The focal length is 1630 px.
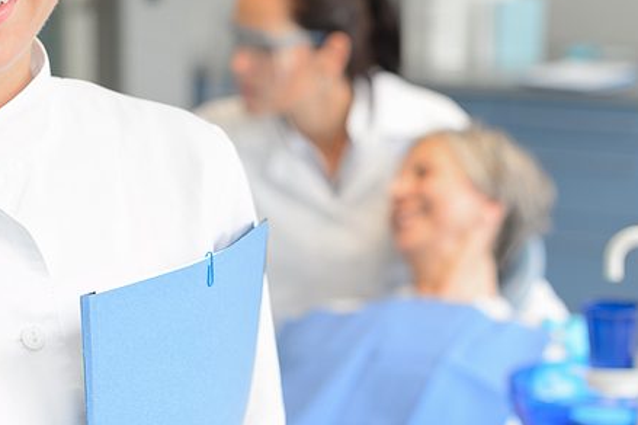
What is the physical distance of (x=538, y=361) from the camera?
8.37 feet

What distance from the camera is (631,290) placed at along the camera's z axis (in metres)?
5.03

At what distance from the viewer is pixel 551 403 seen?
89.3 inches

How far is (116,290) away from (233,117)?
278 centimetres

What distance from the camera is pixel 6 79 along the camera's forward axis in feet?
3.53

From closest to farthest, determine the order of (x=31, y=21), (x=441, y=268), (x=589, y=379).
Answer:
(x=31, y=21), (x=589, y=379), (x=441, y=268)

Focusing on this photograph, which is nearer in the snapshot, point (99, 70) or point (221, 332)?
point (221, 332)

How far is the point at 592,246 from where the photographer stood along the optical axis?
511 cm

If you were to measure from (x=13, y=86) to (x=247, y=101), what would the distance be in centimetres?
257

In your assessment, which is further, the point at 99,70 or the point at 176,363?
the point at 99,70

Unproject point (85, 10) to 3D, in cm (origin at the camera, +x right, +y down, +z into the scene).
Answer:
(-77, -66, 534)

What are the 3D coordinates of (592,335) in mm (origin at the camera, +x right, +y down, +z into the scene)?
(382, 172, 2323)

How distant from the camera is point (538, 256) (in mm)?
3095

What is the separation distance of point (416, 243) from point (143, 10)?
258 centimetres

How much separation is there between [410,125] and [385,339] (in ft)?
3.21

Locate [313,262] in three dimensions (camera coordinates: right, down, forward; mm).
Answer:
(-12, 104, 3407)

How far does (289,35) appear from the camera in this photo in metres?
3.58

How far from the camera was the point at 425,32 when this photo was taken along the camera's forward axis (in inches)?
218

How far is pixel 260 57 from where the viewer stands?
3.59 m

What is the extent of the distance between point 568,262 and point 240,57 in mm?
1874

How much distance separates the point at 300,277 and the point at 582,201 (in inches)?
75.2

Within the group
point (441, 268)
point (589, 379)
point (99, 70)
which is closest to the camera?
point (589, 379)

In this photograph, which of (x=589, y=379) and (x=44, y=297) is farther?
(x=589, y=379)
